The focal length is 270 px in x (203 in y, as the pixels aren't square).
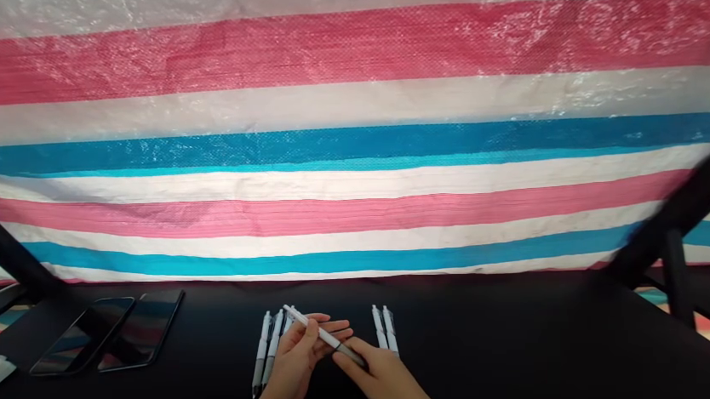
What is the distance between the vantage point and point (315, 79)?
268mm

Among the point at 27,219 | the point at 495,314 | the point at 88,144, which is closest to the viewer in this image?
the point at 88,144

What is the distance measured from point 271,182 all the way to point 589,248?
597 millimetres

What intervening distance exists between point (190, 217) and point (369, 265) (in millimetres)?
312

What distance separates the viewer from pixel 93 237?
385 millimetres

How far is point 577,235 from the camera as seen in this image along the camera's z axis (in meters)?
0.52

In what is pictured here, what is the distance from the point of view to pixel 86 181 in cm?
35.2

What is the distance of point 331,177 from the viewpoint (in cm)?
34.3

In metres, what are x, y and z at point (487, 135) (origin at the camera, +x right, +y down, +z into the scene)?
(0.148, -0.096, 0.326)

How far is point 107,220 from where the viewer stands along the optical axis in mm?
345

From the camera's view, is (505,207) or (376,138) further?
(505,207)

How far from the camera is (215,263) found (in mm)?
433

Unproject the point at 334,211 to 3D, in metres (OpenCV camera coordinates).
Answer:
(-0.030, 0.023, 0.376)

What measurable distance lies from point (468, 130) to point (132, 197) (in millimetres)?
463

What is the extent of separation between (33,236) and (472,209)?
74.8 centimetres

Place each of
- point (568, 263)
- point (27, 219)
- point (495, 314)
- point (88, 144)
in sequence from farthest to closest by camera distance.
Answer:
point (495, 314) → point (568, 263) → point (27, 219) → point (88, 144)

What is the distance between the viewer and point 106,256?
43.3 centimetres

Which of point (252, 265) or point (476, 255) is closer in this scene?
point (252, 265)

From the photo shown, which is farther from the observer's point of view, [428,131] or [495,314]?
[495,314]

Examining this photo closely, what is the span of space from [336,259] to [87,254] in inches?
18.08

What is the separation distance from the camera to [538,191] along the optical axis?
41.2 centimetres

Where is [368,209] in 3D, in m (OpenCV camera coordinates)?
(0.018, 0.019, 0.379)

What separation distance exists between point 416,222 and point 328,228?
0.426ft
